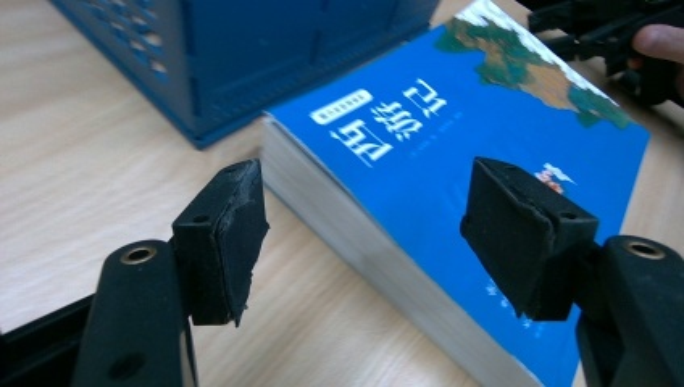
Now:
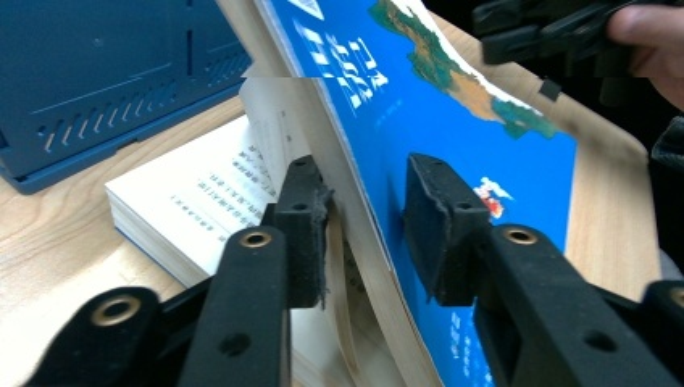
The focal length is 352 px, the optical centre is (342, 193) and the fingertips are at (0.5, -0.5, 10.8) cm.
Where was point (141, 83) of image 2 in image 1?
[279, 71]
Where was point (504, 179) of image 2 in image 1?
[566, 165]
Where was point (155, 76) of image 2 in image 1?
[288, 65]
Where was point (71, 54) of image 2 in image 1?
[245, 50]
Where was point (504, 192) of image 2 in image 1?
[565, 177]
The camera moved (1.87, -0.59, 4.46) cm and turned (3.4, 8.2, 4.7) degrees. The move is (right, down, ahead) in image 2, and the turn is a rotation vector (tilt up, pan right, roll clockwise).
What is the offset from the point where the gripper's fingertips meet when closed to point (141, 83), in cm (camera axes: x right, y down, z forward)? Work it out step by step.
In image 1: (279, 71)
Lens distortion: small
Without the rotation = (279, 71) rotated by (-3.4, -8.2, -4.7) degrees = (218, 97)
Shift in x = 218 - 141 = 77 px
Pixels from centre = 218 - 342 = -124 px
Depth = (focal length * move right - pixels from centre * move ahead) / shift = (352 * 1.87 - (-124) * 4.46) / 77 = (658.24 - (-553.04)) / 77 = 1211.28 / 77 = 15.7 cm
Right of the camera: about -9.1 cm
Down from the camera: about -5.0 cm
Offset = (right, down, depth) - fingertips = (-9.1, -5.0, 15.7) - (0.5, -0.5, 10.8) = (-9.6, -4.5, 4.9) cm
Between the fingers? no
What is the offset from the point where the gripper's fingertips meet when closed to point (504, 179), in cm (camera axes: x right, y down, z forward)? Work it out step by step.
In image 1: (566, 165)
Lens distortion: small
Without the rotation = (566, 165) rotated by (-3.4, -8.2, -4.7) degrees = (498, 172)
Shift in y = 172 - 179 = -7 px, too small to triangulate
Depth: about 20.0 cm
Right of the camera = (x - centre x) * depth / focal length = (504 - 342) * 20.0 / 352 = 9.2 cm
Down from the camera = (y - centre y) * depth / focal length = (179 - 193) * 20.0 / 352 = -0.8 cm
Offset = (right, down, depth) - fingertips = (9.2, -0.8, 20.0) - (0.5, -0.5, 10.8) = (8.7, -0.3, 9.2) cm
Between the fingers? no
